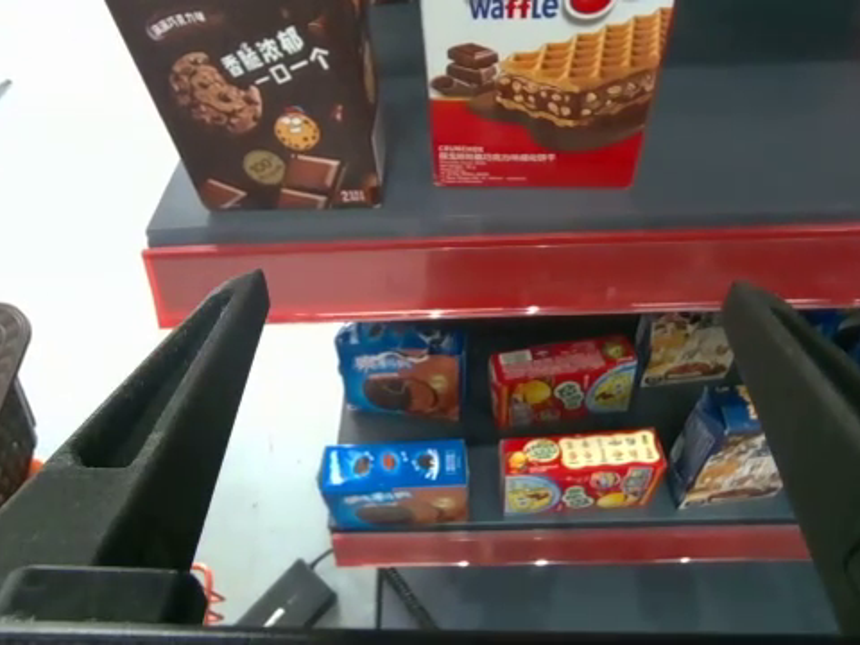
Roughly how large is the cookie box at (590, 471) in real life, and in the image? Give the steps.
True span ≈ 14.3 cm
Opposite edges: (504, 477), (664, 466)
Apparent span = √((664 - 504)² + (477 - 466)²) = 160 px
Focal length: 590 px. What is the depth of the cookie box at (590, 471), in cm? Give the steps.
Depth = focal length × true span / apparent span = 590 × 14.3 / 160 = 52.7 cm
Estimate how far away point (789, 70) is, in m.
0.338
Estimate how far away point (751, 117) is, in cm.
30.7
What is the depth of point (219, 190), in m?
0.255
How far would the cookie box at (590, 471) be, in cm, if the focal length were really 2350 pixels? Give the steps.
Depth = focal length × true span / apparent span = 2350 × 14.3 / 160 = 210.0 cm
